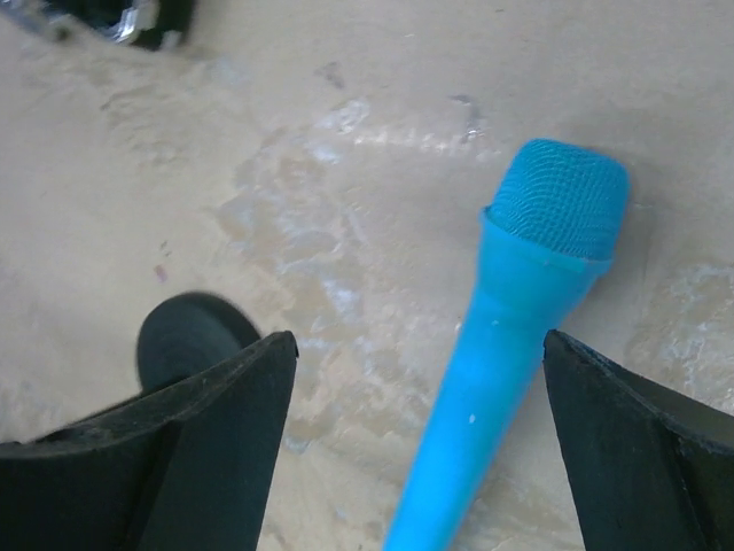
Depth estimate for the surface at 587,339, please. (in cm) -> 19.8 cm
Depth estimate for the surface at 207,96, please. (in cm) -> 28.0 cm
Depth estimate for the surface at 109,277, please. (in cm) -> 35.9 cm
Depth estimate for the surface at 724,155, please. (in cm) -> 16.1 cm
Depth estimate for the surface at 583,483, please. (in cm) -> 10.6 cm
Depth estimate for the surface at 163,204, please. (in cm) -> 31.6 cm
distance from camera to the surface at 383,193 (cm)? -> 23.5 cm
